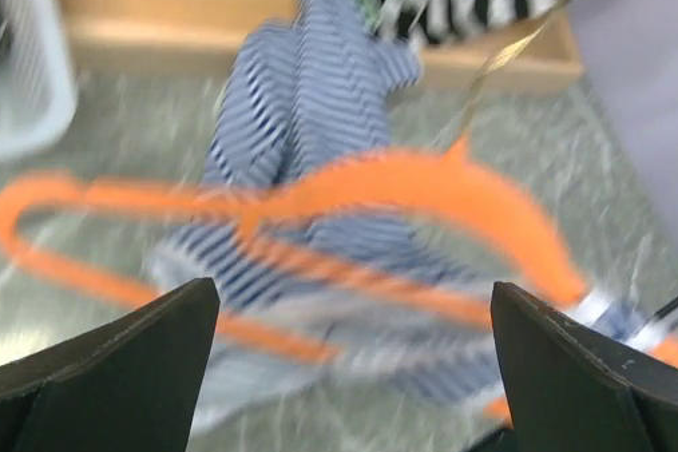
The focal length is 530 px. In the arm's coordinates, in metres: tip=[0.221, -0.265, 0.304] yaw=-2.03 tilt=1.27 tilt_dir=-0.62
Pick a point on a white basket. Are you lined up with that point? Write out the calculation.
White basket: at (11, 108)
Where the gripper would land if it went straight down: (191, 370)
Error right in the picture ≈ -0.155 m
Error up in the picture ≈ 0.180 m
Picture right, in the arm's axes = (cos(yaw), sin(yaw)) = (cos(-2.03), sin(-2.03)) = (-0.443, -0.896)
Picture up, in the arm's axes = (-sin(yaw), cos(yaw)) = (0.896, -0.443)
Move = error right × picture right + error up × picture up = -0.155 × (-0.443, -0.896) + 0.180 × (0.896, -0.443) = (0.230, 0.059) m
New position = tip + move = (0.221, -0.265) + (0.230, 0.059) = (0.451, -0.206) m
Length of the move = √(0.230² + 0.059²) = 0.237 m
Lined up (within 0.02 m)? 0.237 ≥ 0.02, so no
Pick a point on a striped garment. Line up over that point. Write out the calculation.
Striped garment: at (312, 82)
Where the gripper would land if it went straight down: (191, 370)
Error right in the picture ≈ 0.057 m
Error up in the picture ≈ 0.231 m
Picture right, in the arm's axes = (cos(yaw), sin(yaw)) = (cos(-2.03), sin(-2.03)) = (-0.443, -0.896)
Picture up, in the arm's axes = (-sin(yaw), cos(yaw)) = (0.896, -0.443)
Move = error right × picture right + error up × picture up = 0.057 × (-0.443, -0.896) + 0.231 × (0.896, -0.443) = (0.182, -0.153) m
New position = tip + move = (0.221, -0.265) + (0.182, -0.153) = (0.403, -0.418) m
Length of the move = √(0.182² + (-0.153)²) = 0.238 m
Already lined up (within 0.02 m)? 0.238 ≥ 0.02, so no
